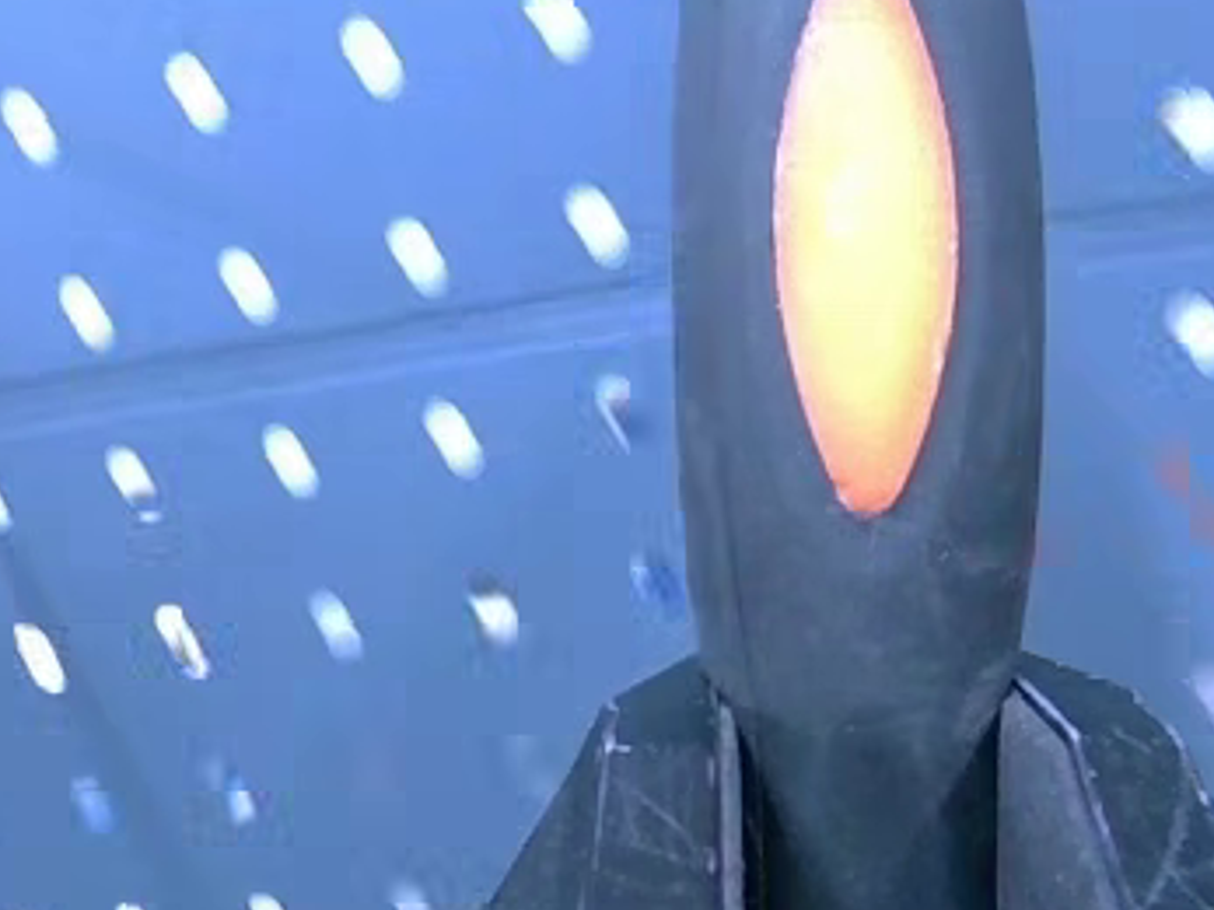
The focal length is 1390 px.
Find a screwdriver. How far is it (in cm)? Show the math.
Location: (851, 453)
Edges: (694, 602), (1026, 602)
Apparent size = 1026 − 694 = 332 px
Actual size ≈ 2.0 cm
Distance from the camera = focal length × actual size / apparent size = 1390 × 2.0 / 332 = 8.4 cm
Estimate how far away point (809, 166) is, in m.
0.079
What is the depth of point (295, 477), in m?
0.188
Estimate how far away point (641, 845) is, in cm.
7.2
